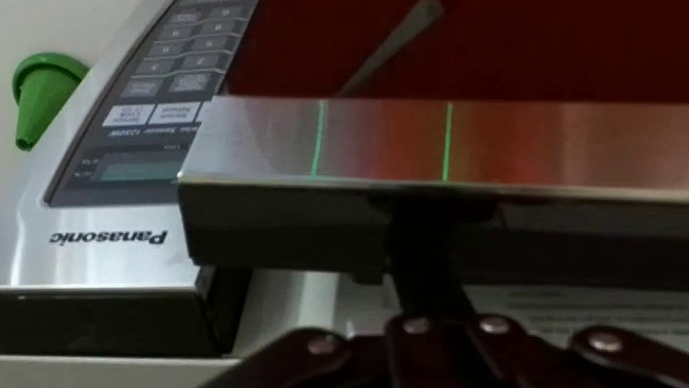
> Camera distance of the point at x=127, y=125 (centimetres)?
It's 26.8 cm away.
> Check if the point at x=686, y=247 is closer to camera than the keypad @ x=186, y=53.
Yes
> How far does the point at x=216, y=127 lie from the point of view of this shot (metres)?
Roughly 0.182 m.
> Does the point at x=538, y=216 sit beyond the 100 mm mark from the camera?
Yes
